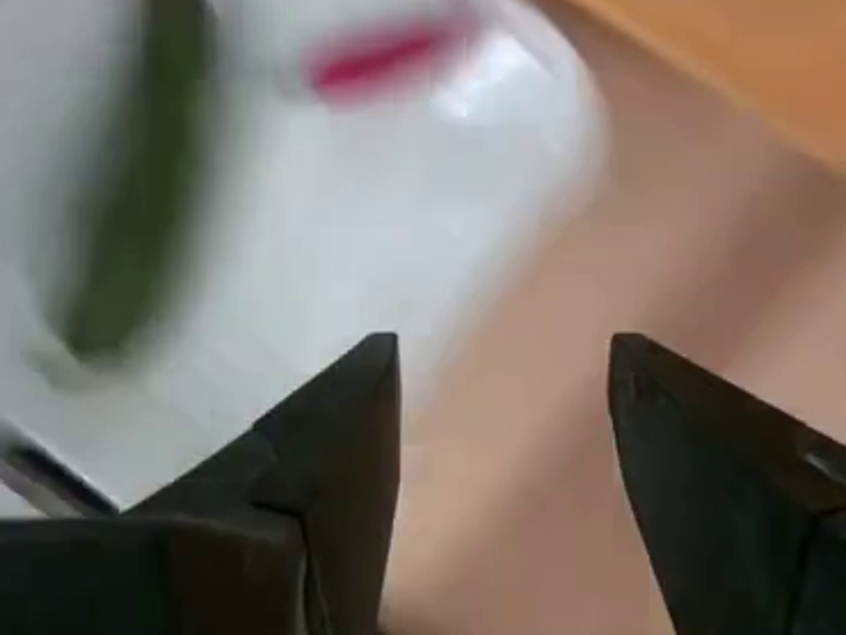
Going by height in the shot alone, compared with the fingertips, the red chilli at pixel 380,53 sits higher.
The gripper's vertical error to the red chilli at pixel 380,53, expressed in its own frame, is 0.032 m up.
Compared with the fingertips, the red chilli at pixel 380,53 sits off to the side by 0.028 m to the left.
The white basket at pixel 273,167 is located 0.159 m from the end effector's fingertips.
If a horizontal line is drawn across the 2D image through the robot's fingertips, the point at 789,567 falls below it.
